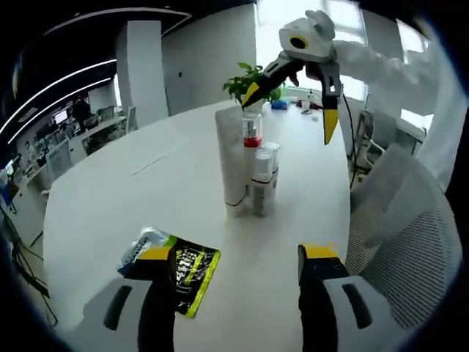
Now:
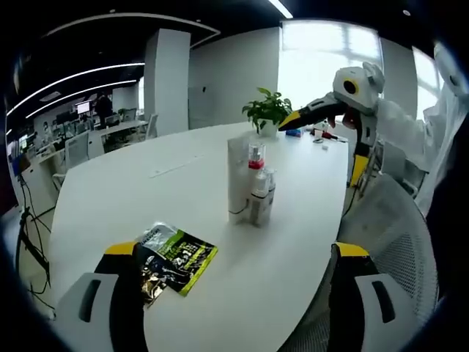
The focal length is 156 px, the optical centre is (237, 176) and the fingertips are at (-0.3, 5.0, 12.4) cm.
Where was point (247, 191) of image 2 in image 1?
[246, 176]
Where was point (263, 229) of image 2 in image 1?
[268, 219]
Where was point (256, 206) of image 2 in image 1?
[260, 193]
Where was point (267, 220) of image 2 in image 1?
[272, 208]
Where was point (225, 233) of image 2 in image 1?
[225, 232]
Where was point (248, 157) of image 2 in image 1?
[243, 133]
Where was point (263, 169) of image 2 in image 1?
[262, 146]
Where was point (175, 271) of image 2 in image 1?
[175, 289]
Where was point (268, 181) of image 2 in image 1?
[271, 161]
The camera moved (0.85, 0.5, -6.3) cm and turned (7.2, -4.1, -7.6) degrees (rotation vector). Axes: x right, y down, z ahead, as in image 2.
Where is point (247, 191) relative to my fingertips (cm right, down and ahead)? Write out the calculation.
Same point in image 1: (246, 176)
Lens distortion: small
Corrected for the turn = (246, 176) rotated by (-7.2, 4.1, 7.6) degrees = (256, 198)
Disparity in x = 256 − 247 = 9 px, too small to triangulate
Depth by eye ≈ 29.8 cm
Right of the camera = (x − centre x) × depth / focal length = (247 − 237) × 29.8 / 156 = 1.9 cm
Down from the camera = (y − centre y) × depth / focal length = (191 − 176) × 29.8 / 156 = 2.9 cm
Offset = (right, down, depth) − fingertips = (1.9, 2.9, 29.8) − (-0.3, 5.0, 12.4) = (2.2, -2.1, 17.4) cm
Would closing now pinch that exact spot? no
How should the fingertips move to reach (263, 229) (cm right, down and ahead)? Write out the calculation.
Same point in image 1: (268, 219)
Lens distortion: too large to triangulate
Depth by eye ≈ 31.8 cm
Right of the camera ≈ 5.5 cm
Down from the camera ≈ 11.4 cm
Offset = (right, down, depth) − fingertips = (5.5, 11.4, 31.8) − (-0.3, 5.0, 12.4) = (5.8, 6.4, 19.4) cm
Would closing now pinch that exact spot? no
